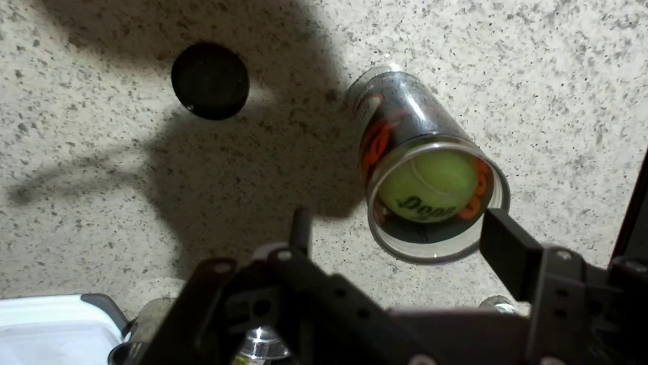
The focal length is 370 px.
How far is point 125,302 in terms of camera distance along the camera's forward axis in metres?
0.499

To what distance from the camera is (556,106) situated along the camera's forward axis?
0.399m

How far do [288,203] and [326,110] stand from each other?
12.6 centimetres

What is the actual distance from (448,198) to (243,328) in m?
0.149

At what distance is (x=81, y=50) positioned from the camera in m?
0.354

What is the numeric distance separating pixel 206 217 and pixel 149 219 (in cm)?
6.5

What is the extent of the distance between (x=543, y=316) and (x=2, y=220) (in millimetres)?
558

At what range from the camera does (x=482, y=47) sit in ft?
1.211

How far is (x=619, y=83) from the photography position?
387 millimetres

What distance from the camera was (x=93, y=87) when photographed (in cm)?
37.0

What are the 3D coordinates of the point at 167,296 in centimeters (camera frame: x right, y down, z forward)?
(-21.3, 15.1, 49.7)

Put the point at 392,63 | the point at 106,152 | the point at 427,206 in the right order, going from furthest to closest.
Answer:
the point at 106,152, the point at 392,63, the point at 427,206

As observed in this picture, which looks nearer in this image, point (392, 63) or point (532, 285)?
point (532, 285)

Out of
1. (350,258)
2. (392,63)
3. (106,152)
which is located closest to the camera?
(392,63)

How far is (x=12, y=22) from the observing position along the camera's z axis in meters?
0.341

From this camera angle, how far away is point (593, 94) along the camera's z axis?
0.392 metres

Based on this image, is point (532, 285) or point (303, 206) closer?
point (532, 285)

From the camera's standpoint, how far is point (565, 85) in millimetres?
388

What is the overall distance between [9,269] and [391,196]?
519mm

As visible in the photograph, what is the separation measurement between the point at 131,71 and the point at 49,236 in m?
0.240

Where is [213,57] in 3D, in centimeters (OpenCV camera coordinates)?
(-10.9, -12.2, 36.0)

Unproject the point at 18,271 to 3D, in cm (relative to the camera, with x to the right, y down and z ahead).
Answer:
(-39.3, 11.3, 47.5)

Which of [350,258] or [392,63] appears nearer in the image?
[392,63]
